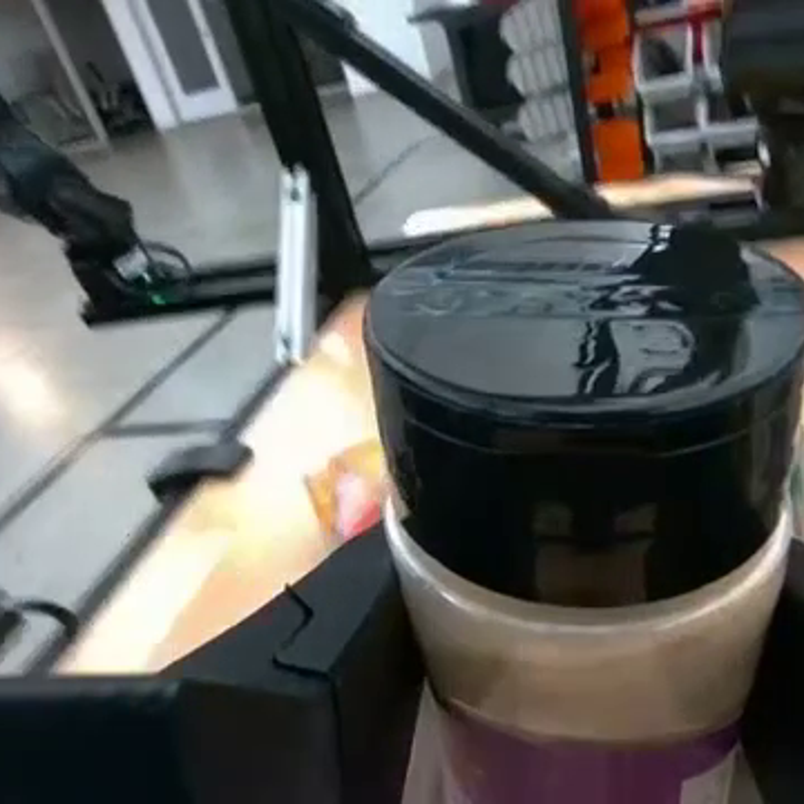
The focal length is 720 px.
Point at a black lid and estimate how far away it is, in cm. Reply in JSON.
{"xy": [588, 347], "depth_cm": 6.6}
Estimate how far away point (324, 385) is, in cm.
48.6
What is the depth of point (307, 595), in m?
0.074
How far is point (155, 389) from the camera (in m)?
2.545
